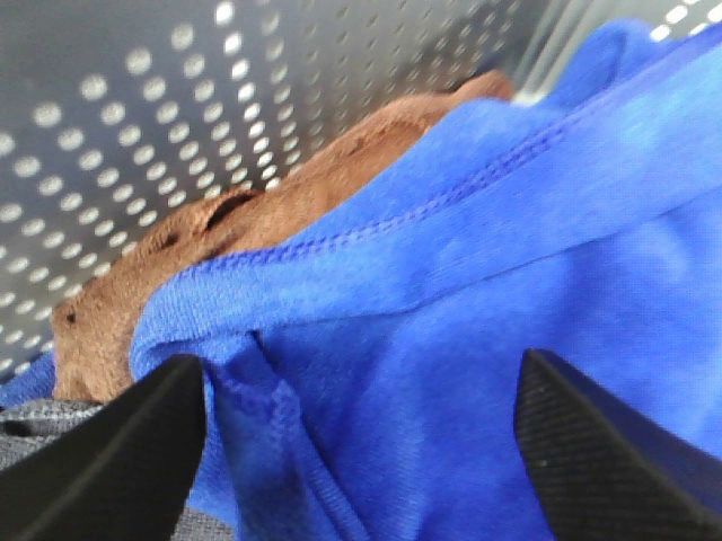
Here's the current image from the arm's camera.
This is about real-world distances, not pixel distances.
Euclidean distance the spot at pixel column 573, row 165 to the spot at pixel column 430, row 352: 0.06 m
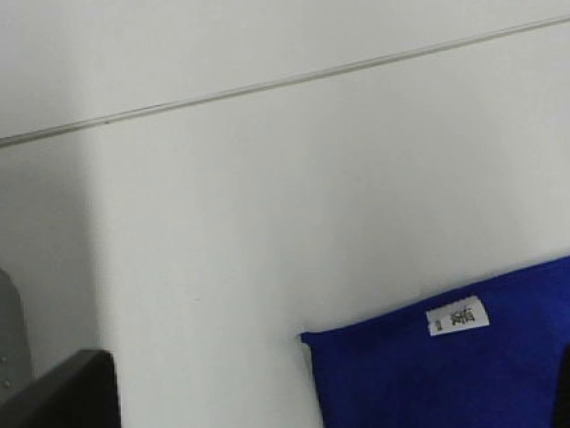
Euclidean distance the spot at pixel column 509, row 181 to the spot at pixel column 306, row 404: 0.15 m
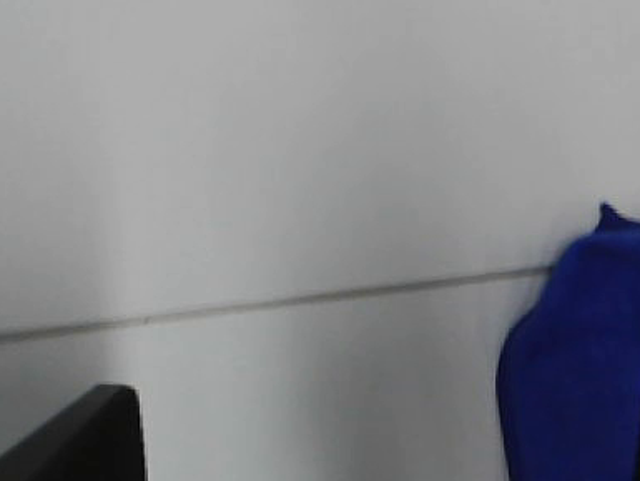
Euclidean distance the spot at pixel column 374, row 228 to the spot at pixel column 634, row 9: 0.17 m
